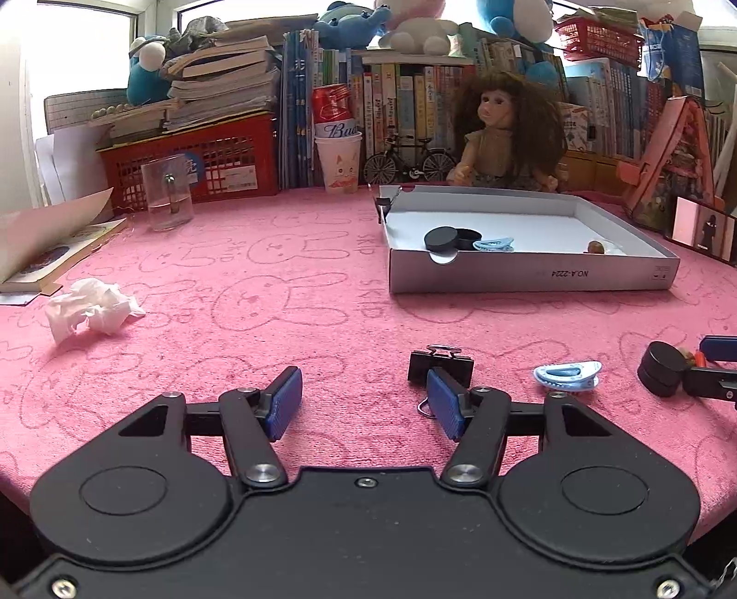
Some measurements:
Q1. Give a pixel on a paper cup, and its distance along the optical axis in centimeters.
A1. (338, 163), 52 cm

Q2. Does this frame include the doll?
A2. yes

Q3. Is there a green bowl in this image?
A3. no

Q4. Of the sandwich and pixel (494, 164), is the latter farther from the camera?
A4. I don't see a sandwich.

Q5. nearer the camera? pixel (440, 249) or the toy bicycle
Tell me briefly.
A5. The nearer one is pixel (440, 249).

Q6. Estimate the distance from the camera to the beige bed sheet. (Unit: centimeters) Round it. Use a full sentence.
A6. This image doesn't seem to have a beige bed sheet in it.

